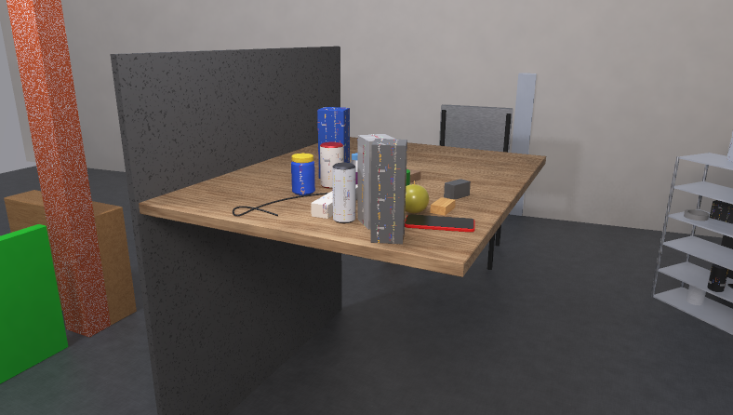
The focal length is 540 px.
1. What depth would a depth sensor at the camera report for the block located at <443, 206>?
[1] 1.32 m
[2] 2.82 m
1
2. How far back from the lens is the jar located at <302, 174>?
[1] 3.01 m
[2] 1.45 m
2
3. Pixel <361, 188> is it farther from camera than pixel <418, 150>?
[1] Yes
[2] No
2
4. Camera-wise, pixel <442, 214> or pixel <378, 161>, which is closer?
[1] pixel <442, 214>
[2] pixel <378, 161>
2
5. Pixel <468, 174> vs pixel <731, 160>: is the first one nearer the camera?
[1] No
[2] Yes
2
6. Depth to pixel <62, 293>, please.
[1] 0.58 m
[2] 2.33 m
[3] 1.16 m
2
